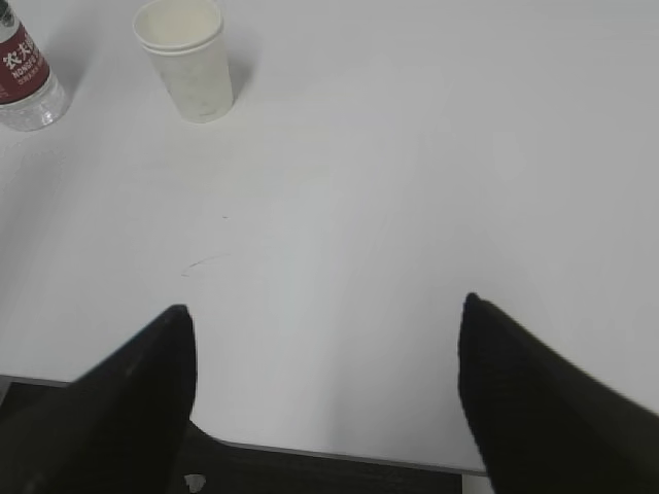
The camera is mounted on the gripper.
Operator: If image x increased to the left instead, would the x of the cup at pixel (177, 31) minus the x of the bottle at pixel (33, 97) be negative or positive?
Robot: negative
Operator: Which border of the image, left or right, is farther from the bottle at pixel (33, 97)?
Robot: right
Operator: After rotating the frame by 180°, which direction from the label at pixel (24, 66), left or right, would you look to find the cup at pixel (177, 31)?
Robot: left
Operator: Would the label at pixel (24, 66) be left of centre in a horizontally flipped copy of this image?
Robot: no
